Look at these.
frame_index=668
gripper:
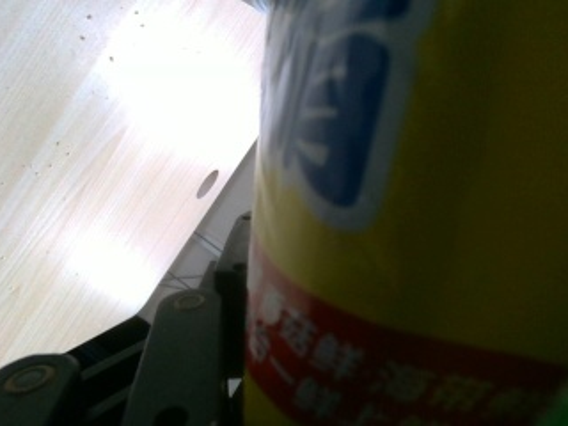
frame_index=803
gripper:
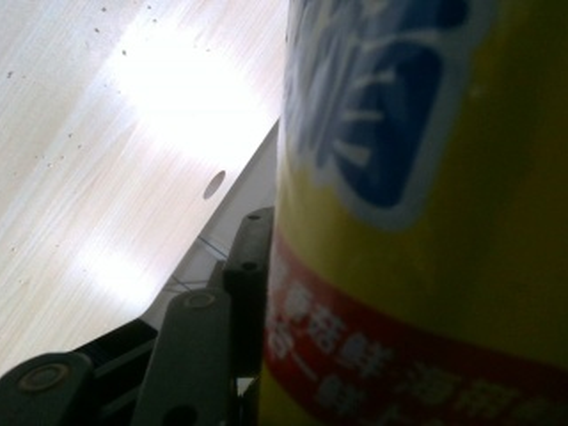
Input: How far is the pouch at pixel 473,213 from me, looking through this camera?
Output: Approx. 4.7 cm
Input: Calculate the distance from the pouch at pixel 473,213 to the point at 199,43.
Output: Approx. 30.9 cm
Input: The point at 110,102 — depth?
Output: Approx. 26.3 cm
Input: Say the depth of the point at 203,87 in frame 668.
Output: Approx. 37.1 cm
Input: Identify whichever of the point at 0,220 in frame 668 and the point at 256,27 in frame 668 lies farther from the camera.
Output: The point at 256,27 in frame 668
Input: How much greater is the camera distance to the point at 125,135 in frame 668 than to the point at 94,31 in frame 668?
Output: Approx. 8.9 cm
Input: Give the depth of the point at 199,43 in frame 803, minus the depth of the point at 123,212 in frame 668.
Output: -7.7 cm
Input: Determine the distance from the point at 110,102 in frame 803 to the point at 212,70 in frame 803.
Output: Approx. 11.7 cm
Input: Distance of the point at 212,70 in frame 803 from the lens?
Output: Approx. 35.3 cm
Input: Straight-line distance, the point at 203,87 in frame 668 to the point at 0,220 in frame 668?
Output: Approx. 20.3 cm
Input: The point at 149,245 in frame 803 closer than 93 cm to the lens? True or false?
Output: True
